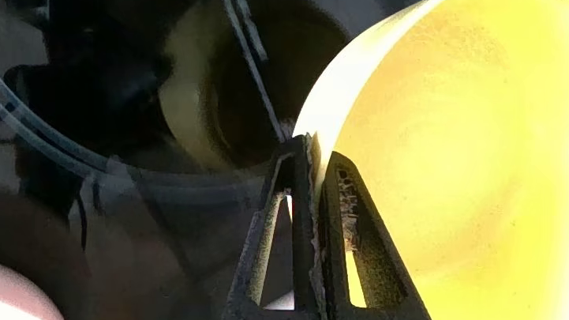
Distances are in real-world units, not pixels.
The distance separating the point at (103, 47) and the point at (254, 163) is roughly 77 millimetres.
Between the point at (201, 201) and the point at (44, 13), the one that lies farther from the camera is the point at (201, 201).
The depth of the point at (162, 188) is 204 millimetres.
